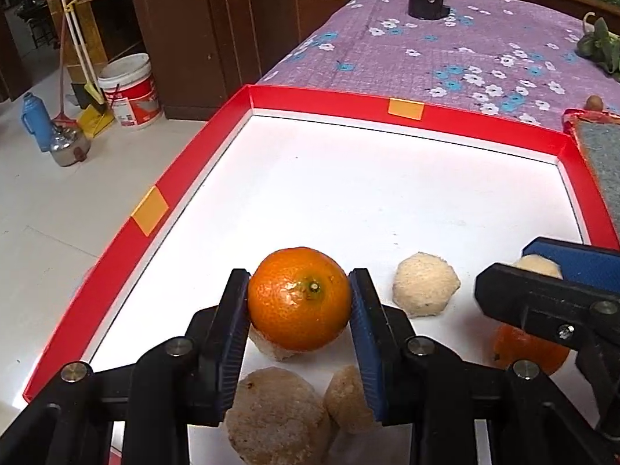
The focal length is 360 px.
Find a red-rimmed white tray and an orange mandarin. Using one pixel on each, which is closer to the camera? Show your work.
Red-rimmed white tray: pixel (409, 123), depth ≈ 25.1 cm
Orange mandarin: pixel (299, 307), depth ≈ 9.7 cm
Compare the depths: 9.7 < 25.1
Closer to the camera: orange mandarin
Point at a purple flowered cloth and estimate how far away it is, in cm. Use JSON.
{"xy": [479, 50], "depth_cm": 40.8}
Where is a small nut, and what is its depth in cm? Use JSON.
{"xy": [593, 104], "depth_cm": 27.9}
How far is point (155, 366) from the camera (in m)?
0.07
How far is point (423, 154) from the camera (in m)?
0.24
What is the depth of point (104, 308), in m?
0.15
